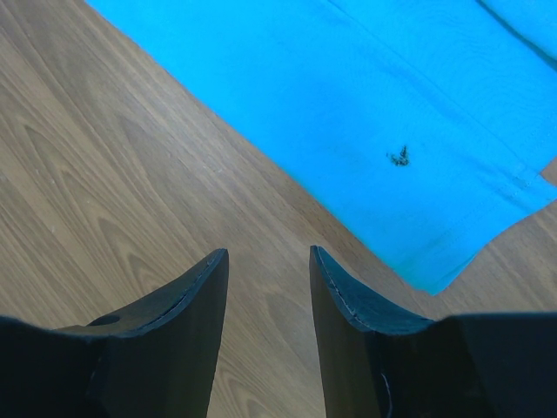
[INFO] TCP lateral offset to the cloth at (406,109): 7.6 centimetres right
[INFO] camera range to the cloth at (406,109): 19.1 centimetres
